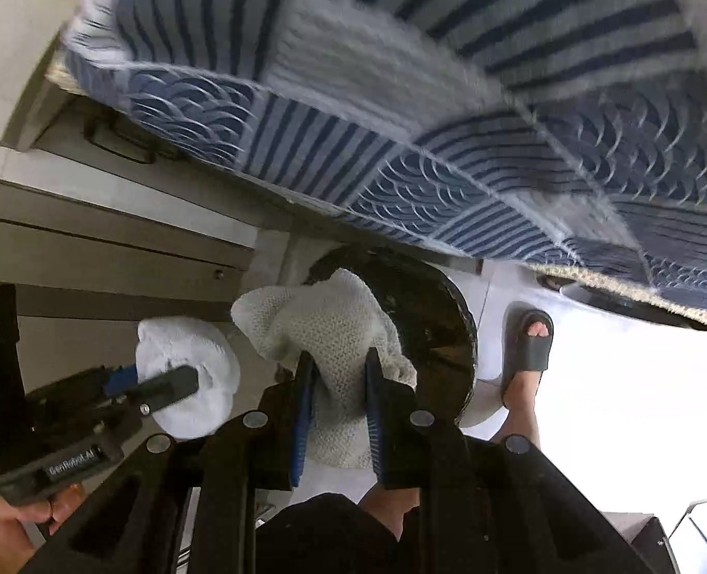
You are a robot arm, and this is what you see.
depth reading for the surface at (498, 232) (millimeters) ... 216
camera-to-surface at (274, 140) distance (millimeters) ... 154
camera-to-surface at (580, 131) distance (millimeters) ... 78
